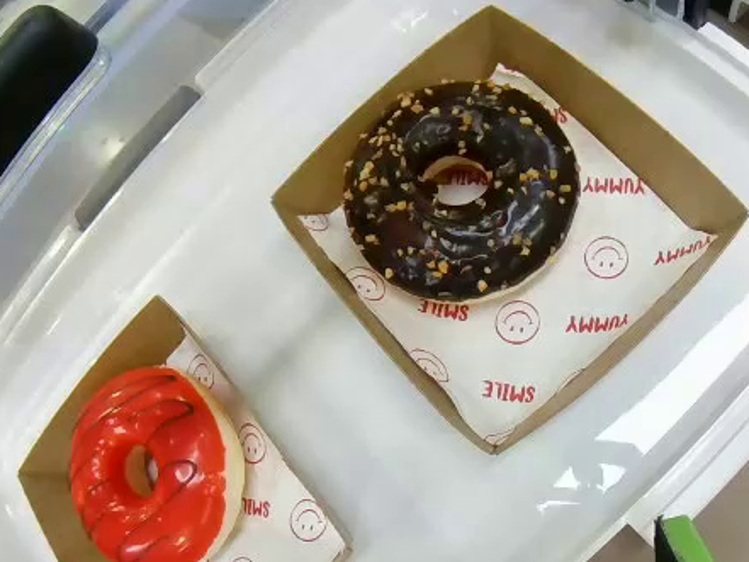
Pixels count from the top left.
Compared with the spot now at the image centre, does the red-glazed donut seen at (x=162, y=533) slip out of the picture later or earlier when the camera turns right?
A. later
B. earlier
B. earlier
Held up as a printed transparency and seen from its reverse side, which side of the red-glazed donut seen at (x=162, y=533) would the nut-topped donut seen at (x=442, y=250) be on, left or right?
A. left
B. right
A. left
